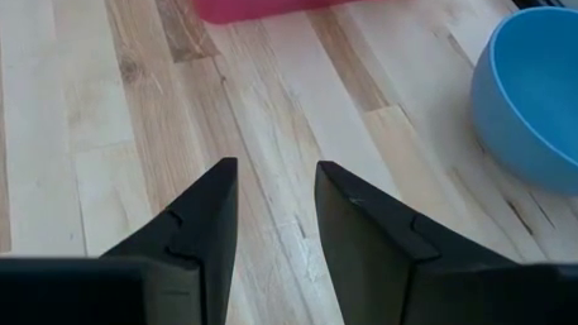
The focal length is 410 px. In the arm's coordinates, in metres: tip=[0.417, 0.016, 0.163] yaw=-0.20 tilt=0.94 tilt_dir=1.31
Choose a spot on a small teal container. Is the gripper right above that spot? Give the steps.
Small teal container: pixel (559, 73)
Where the gripper would land: (231, 290)
Error right in the image ≈ 0.269 m
Error up in the image ≈ 0.167 m
Image right, in the arm's axes = (cos(yaw), sin(yaw)) = (cos(-0.20), sin(-0.20)) = (0.980, -0.199)
Image up, in the arm's axes = (-sin(yaw), cos(yaw)) = (0.199, 0.980)
Move = error right × image right + error up × image up = 0.269 × (0.980, -0.199) + 0.167 × (0.199, 0.980) = (0.297, 0.110) m
Target = tip + move = (0.417, 0.016) + (0.297, 0.110) = (0.714, 0.126) m
Distance to move = √(0.297² + 0.110²) = 0.317 m
Lined up (within 0.02 m)? 0.317 ≥ 0.02, so no
